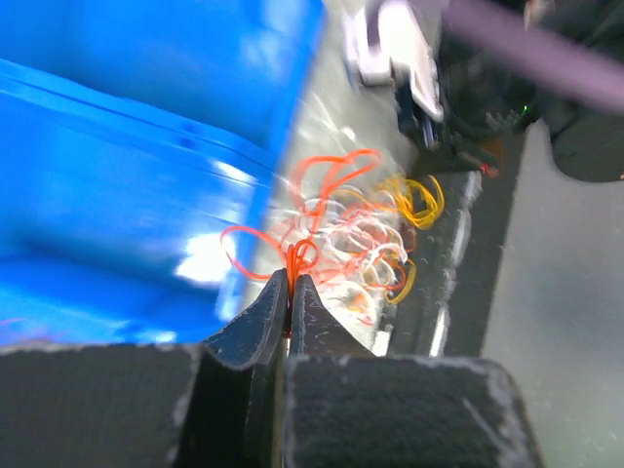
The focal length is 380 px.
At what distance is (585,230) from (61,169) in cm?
55.3

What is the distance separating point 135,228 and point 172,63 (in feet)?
0.546

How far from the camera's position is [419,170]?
1.207 feet

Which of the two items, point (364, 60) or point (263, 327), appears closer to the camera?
point (263, 327)

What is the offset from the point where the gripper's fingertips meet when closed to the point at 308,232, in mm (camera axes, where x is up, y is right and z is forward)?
(22, 4, 245)

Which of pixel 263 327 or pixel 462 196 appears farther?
pixel 462 196

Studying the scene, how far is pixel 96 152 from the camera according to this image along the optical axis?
368 mm

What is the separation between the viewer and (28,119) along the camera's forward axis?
330 millimetres

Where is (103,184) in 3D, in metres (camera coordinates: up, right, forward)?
(0.051, -0.202, 0.371)

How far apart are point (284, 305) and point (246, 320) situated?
1.5cm

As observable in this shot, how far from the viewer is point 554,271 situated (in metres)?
0.419

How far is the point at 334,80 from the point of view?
39.0 cm

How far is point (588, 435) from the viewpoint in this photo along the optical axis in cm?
43.2

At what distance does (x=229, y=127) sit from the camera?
38.1 centimetres

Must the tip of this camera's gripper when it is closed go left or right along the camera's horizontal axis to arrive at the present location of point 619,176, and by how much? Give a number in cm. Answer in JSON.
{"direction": "right", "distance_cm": 16.5}

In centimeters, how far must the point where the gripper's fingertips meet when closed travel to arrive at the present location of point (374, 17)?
18.5

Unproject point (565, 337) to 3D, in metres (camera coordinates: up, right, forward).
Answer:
(-0.114, 0.287, 0.424)

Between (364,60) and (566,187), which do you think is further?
(566,187)

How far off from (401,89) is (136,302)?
0.269 m

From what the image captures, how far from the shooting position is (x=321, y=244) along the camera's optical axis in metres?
0.396

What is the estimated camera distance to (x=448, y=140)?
0.266 metres

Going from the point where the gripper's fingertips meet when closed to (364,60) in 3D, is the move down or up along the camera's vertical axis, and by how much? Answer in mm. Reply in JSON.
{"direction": "up", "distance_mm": 126}

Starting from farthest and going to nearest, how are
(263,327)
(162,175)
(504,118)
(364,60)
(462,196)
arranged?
(462,196), (162,175), (504,118), (364,60), (263,327)

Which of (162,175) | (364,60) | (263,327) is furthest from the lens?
(162,175)

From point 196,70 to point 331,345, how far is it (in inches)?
14.53

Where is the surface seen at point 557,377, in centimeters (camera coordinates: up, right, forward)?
(-15.9, 27.8, 42.5)

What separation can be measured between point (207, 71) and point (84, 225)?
0.637 ft
